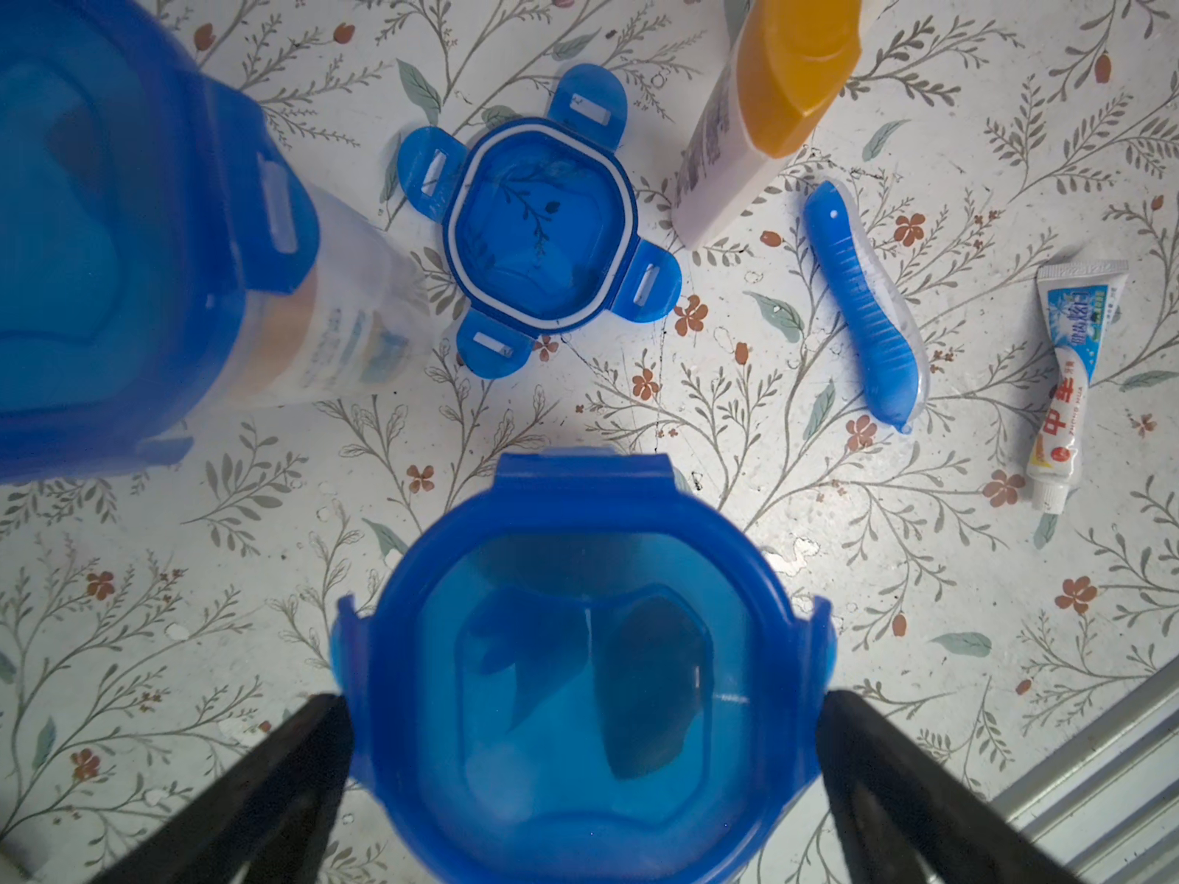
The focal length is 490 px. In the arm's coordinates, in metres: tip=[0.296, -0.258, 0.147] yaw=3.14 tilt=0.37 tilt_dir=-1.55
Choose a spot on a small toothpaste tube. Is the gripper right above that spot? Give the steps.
Small toothpaste tube: pixel (1070, 367)
Where the gripper would land: (601, 519)
Error right in the image ≈ 0.206 m
Error up in the image ≈ 0.067 m
Image right, in the arm's axes = (cos(yaw), sin(yaw)) = (cos(3.14), sin(3.14)) = (-1.000, 0.002)
Image up, in the arm's axes = (-sin(yaw), cos(yaw)) = (-0.002, -1.000)
Move = error right * image right + error up * image up = 0.206 * (-1.000, 0.002) + 0.067 * (-0.002, -1.000) = (-0.206, -0.067) m
Goal = tip + move = (0.296, -0.258) + (-0.206, -0.067) = (0.090, -0.325) m
Length of the move = sqrt((-0.206)^2 + (-0.067)^2) = 0.217 m
Lined up (within 0.02 m)? 0.217 >= 0.02, so no
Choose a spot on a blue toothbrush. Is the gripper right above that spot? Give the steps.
Blue toothbrush: pixel (863, 306)
Where the gripper would land: (601, 519)
Error right in the image ≈ 0.115 m
Error up in the image ≈ 0.092 m
Image right, in the arm's axes = (cos(yaw), sin(yaw)) = (cos(3.14), sin(3.14)) = (-1.000, 0.002)
Image up, in the arm's axes = (-sin(yaw), cos(yaw)) = (-0.002, -1.000)
Move = error right * image right + error up * image up = 0.115 * (-1.000, 0.002) + 0.092 * (-0.002, -1.000) = (-0.115, -0.092) m
Goal = tip + move = (0.296, -0.258) + (-0.115, -0.092) = (0.181, -0.350) m
Length of the move = sqrt((-0.115)^2 + (-0.092)^2) = 0.147 m
Lined up (within 0.02 m)? 0.147 >= 0.02, so no
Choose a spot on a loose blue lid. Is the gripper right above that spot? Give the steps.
Loose blue lid: pixel (538, 230)
Where the gripper would land: (601, 519)
Error right in the image ≈ -0.028 m
Error up in the image ≈ 0.125 m
Image right, in the arm's axes = (cos(yaw), sin(yaw)) = (cos(3.14), sin(3.14)) = (-1.000, 0.002)
Image up, in the arm's axes = (-sin(yaw), cos(yaw)) = (-0.002, -1.000)
Move = error right * image right + error up * image up = -0.028 * (-1.000, 0.002) + 0.125 * (-0.002, -1.000) = (0.028, -0.125) m
Goal = tip + move = (0.296, -0.258) + (0.028, -0.125) = (0.324, -0.383) m
Length of the move = sqrt(0.028^2 + (-0.125)^2) = 0.128 m
Lined up (within 0.02 m)? 0.128 >= 0.02, so no
